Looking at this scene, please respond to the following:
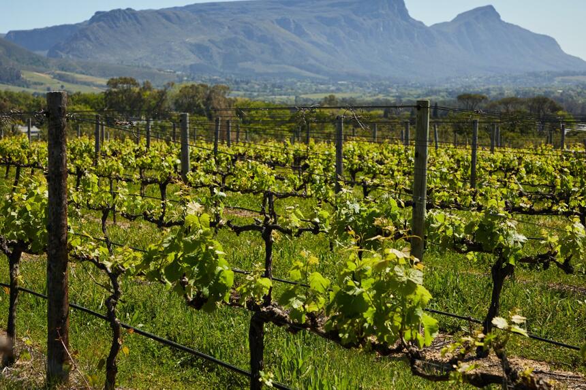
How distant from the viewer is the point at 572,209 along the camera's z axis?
33.9ft

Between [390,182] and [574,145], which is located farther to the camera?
[574,145]

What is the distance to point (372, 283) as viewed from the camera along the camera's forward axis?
4082 mm

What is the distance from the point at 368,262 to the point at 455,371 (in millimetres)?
844

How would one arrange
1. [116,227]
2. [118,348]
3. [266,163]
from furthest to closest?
[266,163] → [116,227] → [118,348]

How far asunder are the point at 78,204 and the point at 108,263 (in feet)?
17.0

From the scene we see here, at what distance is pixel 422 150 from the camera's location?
6547 millimetres

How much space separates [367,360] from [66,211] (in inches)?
126

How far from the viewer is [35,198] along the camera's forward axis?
21.0 ft

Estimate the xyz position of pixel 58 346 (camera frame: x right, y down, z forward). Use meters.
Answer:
(-2.15, 1.39, 5.55)

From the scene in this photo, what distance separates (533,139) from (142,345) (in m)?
38.5

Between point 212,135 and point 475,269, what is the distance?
104ft

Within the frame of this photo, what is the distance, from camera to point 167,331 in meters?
6.95

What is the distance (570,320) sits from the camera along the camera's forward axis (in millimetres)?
7523

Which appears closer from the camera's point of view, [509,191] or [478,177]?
[509,191]

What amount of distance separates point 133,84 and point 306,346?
68741mm

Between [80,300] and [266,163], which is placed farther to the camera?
[266,163]

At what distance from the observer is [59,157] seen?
532 centimetres

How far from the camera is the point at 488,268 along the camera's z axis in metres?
10.1

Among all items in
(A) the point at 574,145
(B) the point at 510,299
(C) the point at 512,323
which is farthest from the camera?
(A) the point at 574,145

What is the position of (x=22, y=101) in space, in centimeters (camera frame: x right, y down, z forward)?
(-3281, -1131, 7331)

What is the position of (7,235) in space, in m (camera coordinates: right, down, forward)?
(-3.01, 0.43, 6.37)

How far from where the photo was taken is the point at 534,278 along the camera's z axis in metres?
9.52
